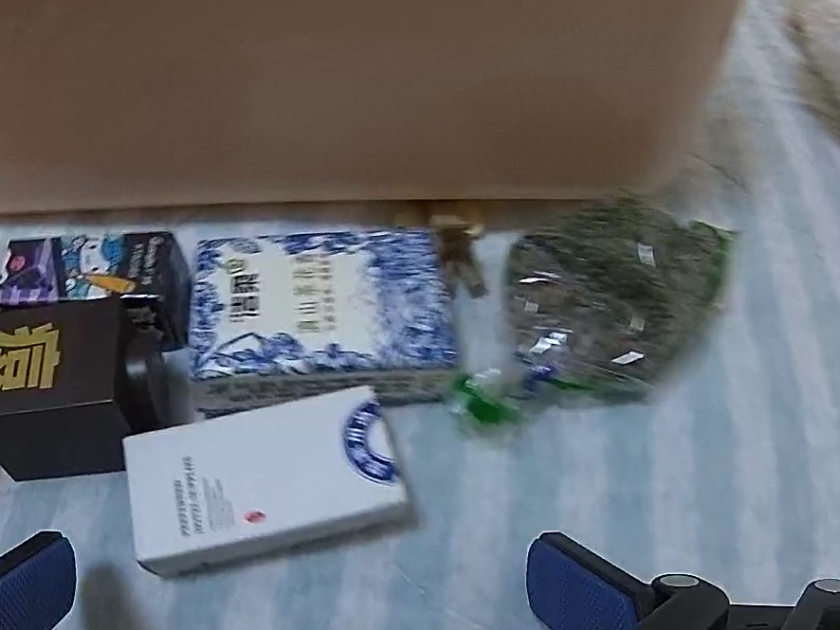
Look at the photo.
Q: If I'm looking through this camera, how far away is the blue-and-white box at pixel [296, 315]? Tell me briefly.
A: That's 7 inches.
